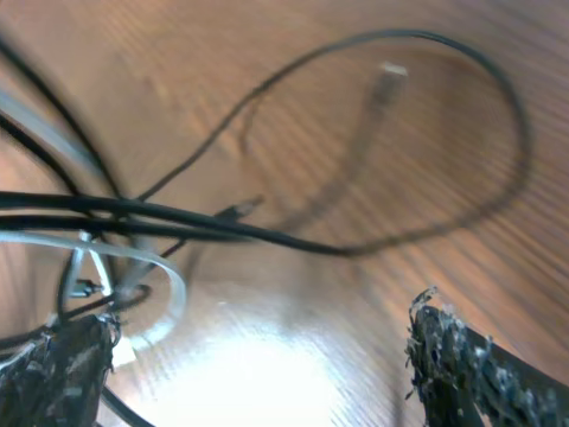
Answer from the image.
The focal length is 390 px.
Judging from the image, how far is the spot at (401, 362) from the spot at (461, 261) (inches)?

2.8 inches

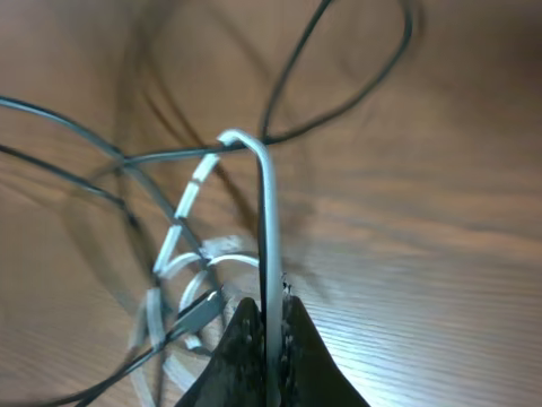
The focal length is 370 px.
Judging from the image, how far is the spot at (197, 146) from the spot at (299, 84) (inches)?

3.9 inches

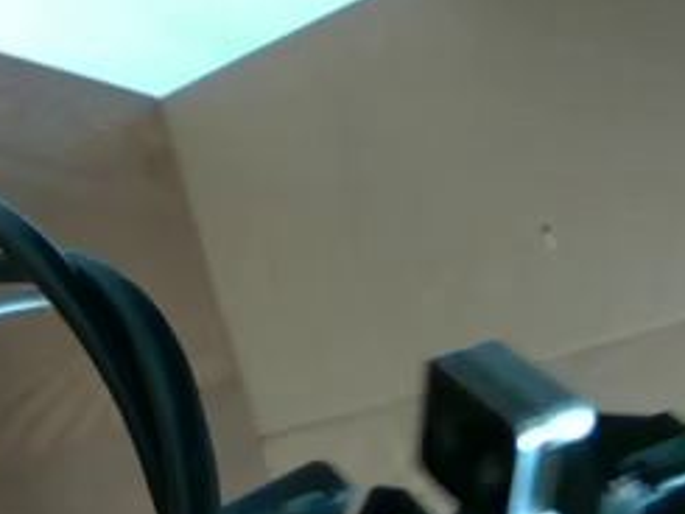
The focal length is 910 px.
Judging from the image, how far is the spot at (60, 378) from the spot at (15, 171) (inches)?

7.2 inches

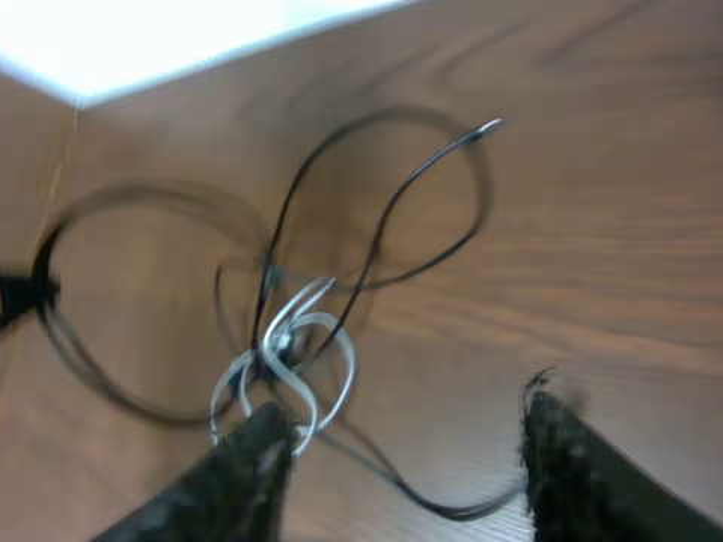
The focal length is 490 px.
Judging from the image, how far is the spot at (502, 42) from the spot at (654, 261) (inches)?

9.4 inches

